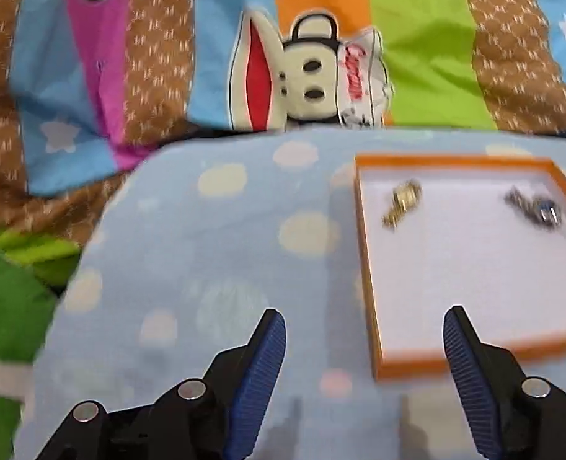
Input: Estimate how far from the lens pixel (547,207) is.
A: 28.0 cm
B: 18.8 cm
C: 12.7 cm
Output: A
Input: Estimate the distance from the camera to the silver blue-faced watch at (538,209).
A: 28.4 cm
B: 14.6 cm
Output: A
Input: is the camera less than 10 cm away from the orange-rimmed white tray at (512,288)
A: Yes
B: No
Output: B
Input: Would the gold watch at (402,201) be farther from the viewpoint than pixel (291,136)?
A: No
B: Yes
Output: A
